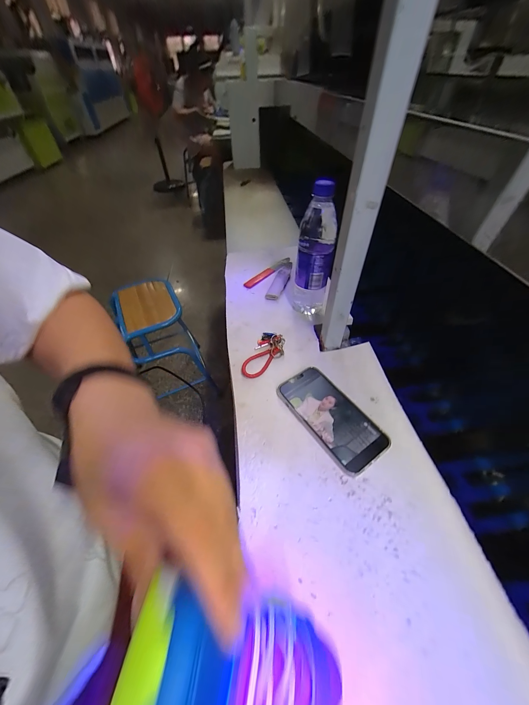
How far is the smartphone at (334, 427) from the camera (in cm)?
38.0
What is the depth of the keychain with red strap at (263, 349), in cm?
45.1
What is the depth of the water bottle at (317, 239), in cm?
46.5
